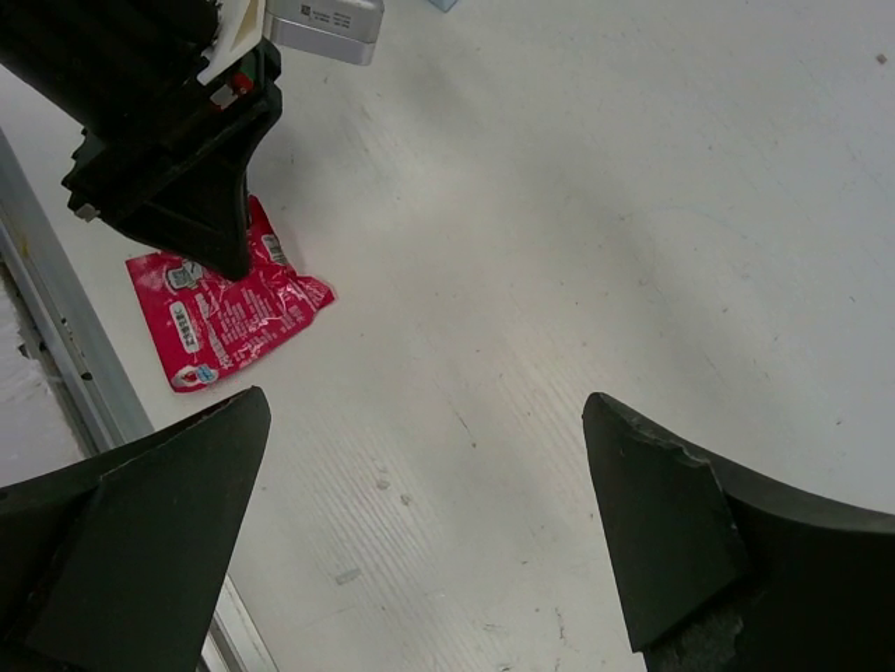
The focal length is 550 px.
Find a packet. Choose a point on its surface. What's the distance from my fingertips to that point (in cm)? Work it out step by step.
Where the fingertips would meet: pixel (424, 405), depth ≈ 14.9 cm
Packet: pixel (223, 315), depth ≈ 32.2 cm
Forward = object depth − fingertip depth = 32.2 − 14.9 = 17.3 cm
Right of the fingertips ≈ -12.6 cm
Down from the fingertips ≈ -3.3 cm
Distance = √(forward² + right² + down²) = √(17.3² + (-12.6)² + (-3.3)²) = 21.7 cm
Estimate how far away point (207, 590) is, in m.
0.114
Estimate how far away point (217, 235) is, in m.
0.274
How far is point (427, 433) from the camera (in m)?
0.307
